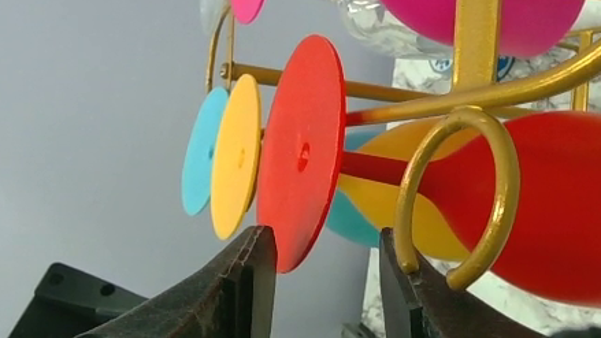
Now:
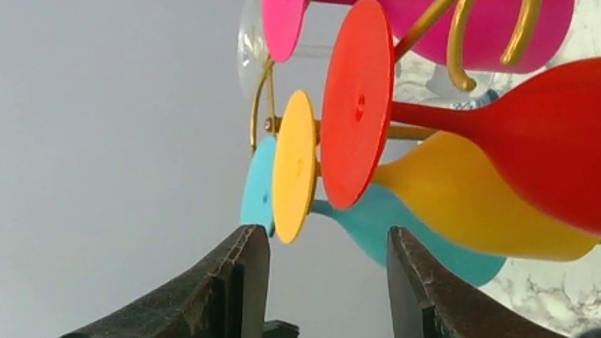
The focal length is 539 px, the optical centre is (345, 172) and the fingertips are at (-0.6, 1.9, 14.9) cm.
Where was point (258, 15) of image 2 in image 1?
out of view
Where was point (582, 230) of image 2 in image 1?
[526, 291]
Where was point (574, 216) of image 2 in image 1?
[520, 283]
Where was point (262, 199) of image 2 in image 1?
[207, 153]
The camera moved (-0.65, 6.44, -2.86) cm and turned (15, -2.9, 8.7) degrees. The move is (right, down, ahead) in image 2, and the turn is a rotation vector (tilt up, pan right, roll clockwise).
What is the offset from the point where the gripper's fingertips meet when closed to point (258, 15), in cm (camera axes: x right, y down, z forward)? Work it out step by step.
Same point in image 1: out of view, so can't triangulate
Depth ≈ 34.0 cm
Right of the camera = (x − centre x) × depth ÷ focal length = (258 − 345) × 34.0 ÷ 539 = -5.5 cm
Down from the camera = (y − centre y) × depth ÷ focal length = (15 − 172) × 34.0 ÷ 539 = -9.9 cm
Offset = (right, down, depth) − fingertips = (-5.5, -9.9, 34.0) − (-0.6, 1.9, 14.9) = (-4.9, -11.8, 19.1) cm
Between the fingers? no
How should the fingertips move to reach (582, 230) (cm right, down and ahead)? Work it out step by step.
Same point in image 1: (526, 291)
Lens distortion: small
With the camera's turn undone = (526, 291) rotated by (-15, 2.9, -8.7) degrees = (605, 420)
Parallax in y = 420 − 230 = 190 px
Pixels from centre = 420 − 172 = 248 px
Depth = (focal length × move down − pixels from centre × move ahead) ÷ parallax = (539 × 6.44 − 248 × (-2.86)) ÷ 190 = (3471.16 − (-709.28)) ÷ 190 = 4180.44 ÷ 190 = 22.0 cm
Right of the camera = (x − centre x) × depth ÷ focal length = (582 − 345) × 22.0 ÷ 539 = 9.7 cm
Down from the camera = (y − centre y) × depth ÷ focal length = (230 − 172) × 22.0 ÷ 539 = 2.4 cm
Offset = (right, down, depth) − fingertips = (9.7, 2.4, 22.0) − (-0.6, 1.9, 14.9) = (10.3, 0.5, 7.1) cm
Between the fingers? no
